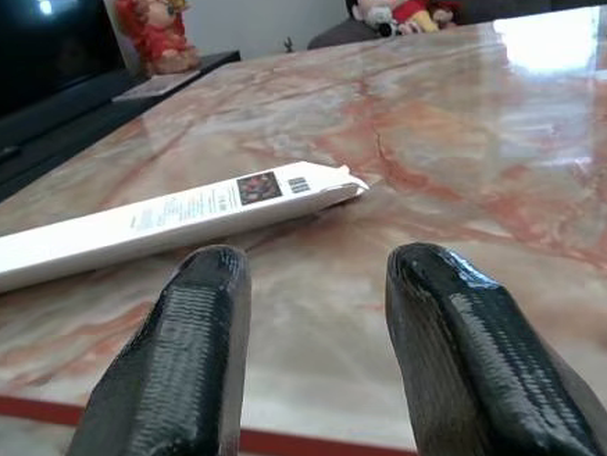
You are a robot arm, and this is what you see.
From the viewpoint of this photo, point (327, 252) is 15 inches away.
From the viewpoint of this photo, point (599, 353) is 10 inches away.
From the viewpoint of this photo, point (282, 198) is 15 inches away.
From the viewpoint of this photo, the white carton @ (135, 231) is 15 inches away.
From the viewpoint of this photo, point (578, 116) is 20 inches away.
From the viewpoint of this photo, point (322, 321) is 12 inches away.
